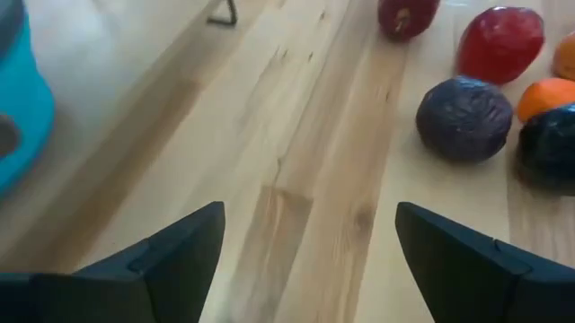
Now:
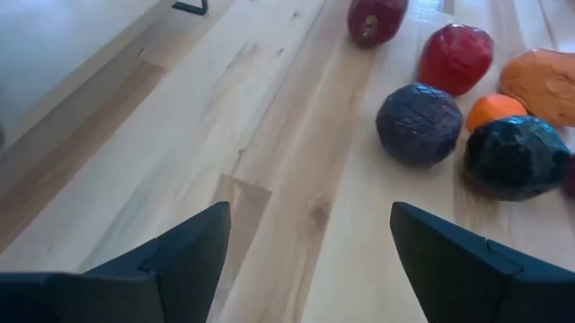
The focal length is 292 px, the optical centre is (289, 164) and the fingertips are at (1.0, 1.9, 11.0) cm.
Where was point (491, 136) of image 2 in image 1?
[548, 127]
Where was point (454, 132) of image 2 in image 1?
[503, 126]
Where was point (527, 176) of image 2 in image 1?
out of view
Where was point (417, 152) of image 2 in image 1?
[463, 149]
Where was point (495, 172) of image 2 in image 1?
[555, 165]
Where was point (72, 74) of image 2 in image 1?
[122, 100]
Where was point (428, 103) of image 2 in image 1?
[472, 98]
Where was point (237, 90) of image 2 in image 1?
[271, 98]
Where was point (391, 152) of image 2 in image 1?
[434, 151]
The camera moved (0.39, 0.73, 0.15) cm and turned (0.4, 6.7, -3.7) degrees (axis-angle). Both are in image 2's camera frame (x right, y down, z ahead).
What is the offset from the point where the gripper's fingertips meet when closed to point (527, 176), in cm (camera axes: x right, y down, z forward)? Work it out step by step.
In image 1: out of view, so can't triangulate
Estimated depth ≈ 19.6 cm
Right of the camera ≈ 16.2 cm
Down from the camera ≈ 0.8 cm
Offset = (right, down, depth) - fingertips = (16.2, 0.8, 19.6) - (1.0, 1.9, 11.0) = (15.2, -1.1, 8.6) cm
Between the fingers? no
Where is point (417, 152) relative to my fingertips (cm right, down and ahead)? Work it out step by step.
In image 1: (463, 149)
Lens distortion: small
Without the rotation = (463, 149) rotated by (-0.4, -6.7, 3.7) degrees = (420, 161)
Disparity in y = 161 - 152 = 9 px, too small to triangulate
Estimated depth ≈ 21.3 cm
Right of the camera = (x - centre x) × depth / focal length = (417 - 289) × 21.3 / 292 = 9.3 cm
Down from the camera = (y - centre y) × depth / focal length = (152 - 164) × 21.3 / 292 = -0.9 cm
Offset = (right, down, depth) - fingertips = (9.3, -0.9, 21.3) - (1.0, 1.9, 11.0) = (8.3, -2.8, 10.3) cm
Between the fingers? no
